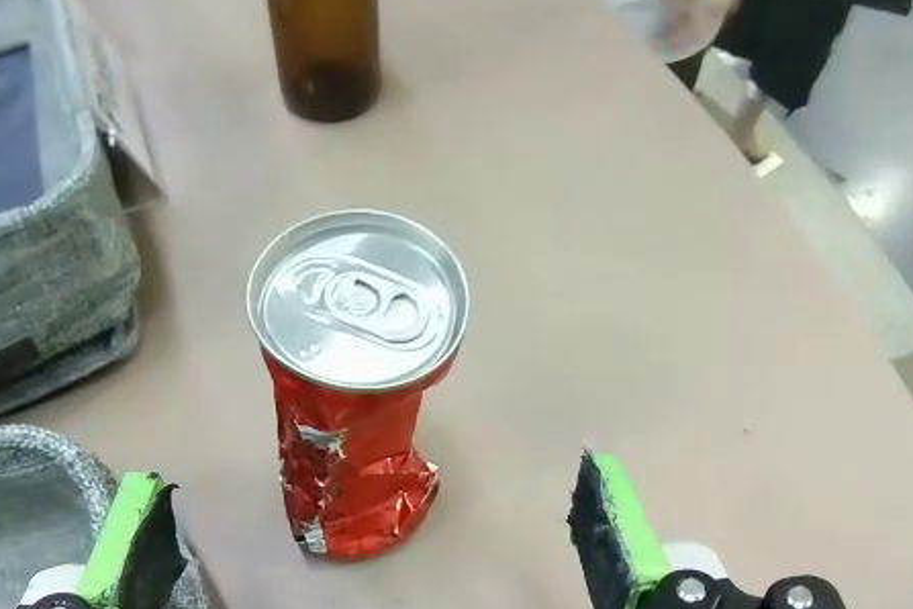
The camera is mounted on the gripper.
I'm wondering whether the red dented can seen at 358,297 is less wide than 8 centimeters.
Yes.
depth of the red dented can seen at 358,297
It's roughly 17.2 centimeters from the lens.
